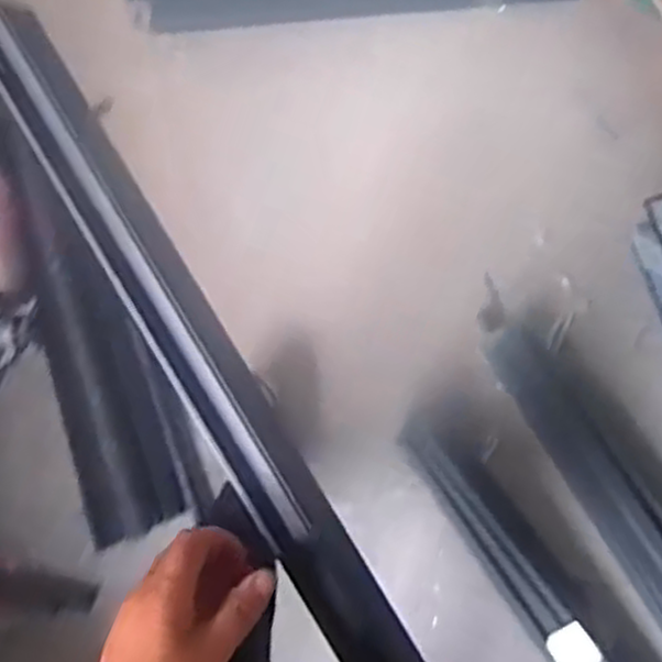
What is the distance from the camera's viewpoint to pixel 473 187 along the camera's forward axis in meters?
1.497

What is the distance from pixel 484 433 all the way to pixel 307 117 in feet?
2.242

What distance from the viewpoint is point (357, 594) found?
57.3cm

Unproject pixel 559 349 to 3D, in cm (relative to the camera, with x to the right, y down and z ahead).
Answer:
(39.6, 3.0, 146.6)

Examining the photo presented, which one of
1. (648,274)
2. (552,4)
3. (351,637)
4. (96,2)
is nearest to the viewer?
(351,637)

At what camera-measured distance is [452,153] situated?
1.530 m

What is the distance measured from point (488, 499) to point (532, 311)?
32.9 cm

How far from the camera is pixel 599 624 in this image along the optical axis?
1.356m

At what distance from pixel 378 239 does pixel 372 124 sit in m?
0.226

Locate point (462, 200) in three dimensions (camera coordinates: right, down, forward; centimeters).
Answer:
(23.7, -23.5, 150.1)

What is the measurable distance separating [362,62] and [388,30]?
0.266 feet

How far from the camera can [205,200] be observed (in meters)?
1.615

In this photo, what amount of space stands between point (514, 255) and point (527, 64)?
1.230 feet

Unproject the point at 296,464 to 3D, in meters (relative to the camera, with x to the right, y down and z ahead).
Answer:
(-0.023, 0.091, 0.587)

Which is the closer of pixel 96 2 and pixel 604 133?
pixel 604 133

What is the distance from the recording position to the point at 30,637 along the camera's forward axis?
140.5 cm

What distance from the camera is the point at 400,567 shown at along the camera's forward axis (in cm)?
140.5

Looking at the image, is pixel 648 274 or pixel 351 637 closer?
pixel 351 637

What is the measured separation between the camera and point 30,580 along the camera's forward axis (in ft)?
4.741

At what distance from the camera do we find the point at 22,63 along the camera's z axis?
1.878 ft

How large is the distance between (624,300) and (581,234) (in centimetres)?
13.0

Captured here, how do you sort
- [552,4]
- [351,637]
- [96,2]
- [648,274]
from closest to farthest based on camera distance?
[351,637] < [648,274] < [552,4] < [96,2]
